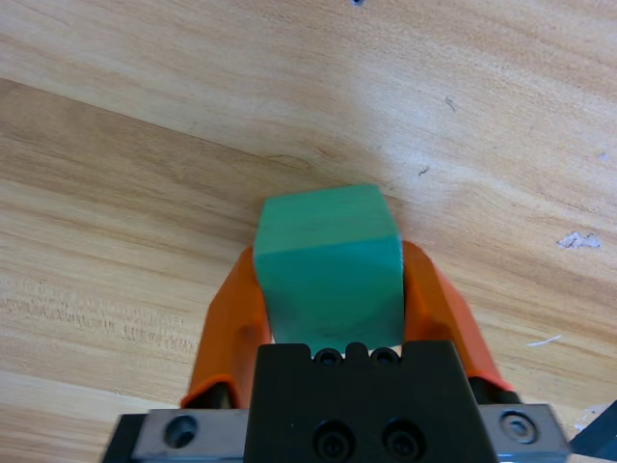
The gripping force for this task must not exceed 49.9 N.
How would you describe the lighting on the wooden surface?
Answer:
Bright, with soft shadows
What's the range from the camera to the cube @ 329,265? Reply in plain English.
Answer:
106 millimetres from the camera.
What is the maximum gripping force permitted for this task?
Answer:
49.9 N
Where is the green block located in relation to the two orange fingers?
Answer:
The green block is between the two orange fingers.
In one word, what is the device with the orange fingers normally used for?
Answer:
Gripping
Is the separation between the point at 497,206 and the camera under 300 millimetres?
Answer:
yes
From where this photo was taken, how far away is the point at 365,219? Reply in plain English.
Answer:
Roughly 112 millimetres from the viewpoint.
